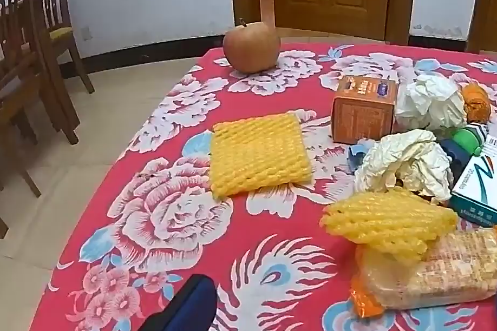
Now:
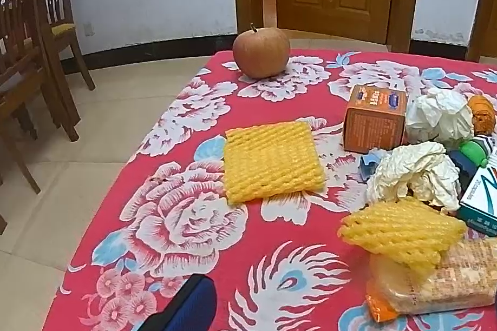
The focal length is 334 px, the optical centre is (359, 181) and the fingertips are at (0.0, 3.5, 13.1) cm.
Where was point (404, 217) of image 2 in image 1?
[389, 205]
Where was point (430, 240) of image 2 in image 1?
[414, 228]
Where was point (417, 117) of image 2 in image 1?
[406, 105]
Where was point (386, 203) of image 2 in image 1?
[373, 193]
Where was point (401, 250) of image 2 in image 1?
[384, 239]
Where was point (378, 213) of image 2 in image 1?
[361, 202]
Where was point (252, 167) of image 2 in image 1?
[237, 160]
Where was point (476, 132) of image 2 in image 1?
[469, 120]
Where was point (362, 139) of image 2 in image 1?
[351, 130]
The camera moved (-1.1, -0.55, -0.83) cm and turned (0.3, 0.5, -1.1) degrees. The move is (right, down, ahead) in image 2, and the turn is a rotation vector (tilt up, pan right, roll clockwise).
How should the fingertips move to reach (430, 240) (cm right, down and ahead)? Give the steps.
Match in image 1: (414, 228)
Lens distortion: small
With the camera's turn undone = (414, 228) rotated by (-0.3, -0.5, 1.1) degrees = (410, 231)
Parallax in x = 410 - 430 = -20 px
Pixels from centre = 410 - 359 = 51 px
Depth = (focal length · move right - pixels from centre · move ahead) / parallax = (334 · (-1.1) - 51 · (-0.83)) / (-20) = (-367.4 - (-42.33)) / (-20) = -325.07 / (-20) = 16.3 cm
Right of the camera = (x - centre x) · depth / focal length = (430 - 359) · 16.3 / 334 = 3.5 cm
Down from the camera = (y - centre y) · depth / focal length = (240 - 181) · 16.3 / 334 = 2.9 cm
From the fingertips = (right, down, depth) - fingertips = (3.5, 2.9, 16.3) - (0.0, 3.5, 13.1) = (3.5, -0.6, 3.2) cm
Would the fingertips close on that exact spot? no
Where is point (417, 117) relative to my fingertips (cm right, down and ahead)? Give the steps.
Match in image 1: (406, 105)
Lens distortion: small
With the camera's turn undone = (406, 105) rotated by (-0.3, -0.5, 1.1) degrees = (404, 108)
Parallax in x = 404 - 417 = -13 px
Pixels from centre = 404 - 359 = 45 px
Depth = (focal length · move right - pixels from centre · move ahead) / parallax = (334 · (-1.1) - 45 · (-0.83)) / (-13) = (-367.4 - (-37.35)) / (-13) = -330.05 / (-13) = 25.4 cm
Right of the camera ≈ 4.5 cm
Down from the camera ≈ -5.0 cm
From the fingertips = (right, down, depth) - fingertips = (4.5, -5.0, 25.4) - (0.0, 3.5, 13.1) = (4.5, -8.5, 12.3) cm
Would the fingertips close on that exact spot? no
